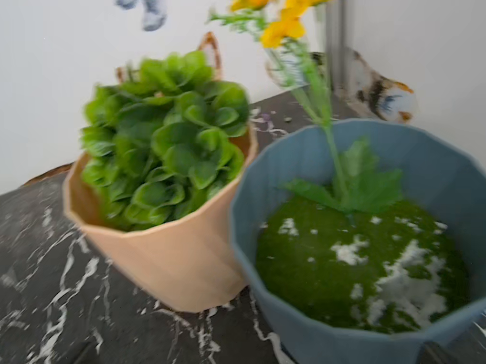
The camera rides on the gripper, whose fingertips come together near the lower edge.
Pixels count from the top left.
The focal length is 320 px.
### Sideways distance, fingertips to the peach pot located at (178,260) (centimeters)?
left by 5.1 centimeters

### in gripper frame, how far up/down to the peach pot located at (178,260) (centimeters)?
down by 4.7 centimeters

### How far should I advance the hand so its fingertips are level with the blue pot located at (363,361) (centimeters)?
2.6 centimeters

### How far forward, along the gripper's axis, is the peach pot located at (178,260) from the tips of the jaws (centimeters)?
9.4 centimeters

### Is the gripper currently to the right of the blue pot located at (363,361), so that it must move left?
no

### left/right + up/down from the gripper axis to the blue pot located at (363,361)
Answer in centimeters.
right by 4.4 centimeters, then down by 4.0 centimeters

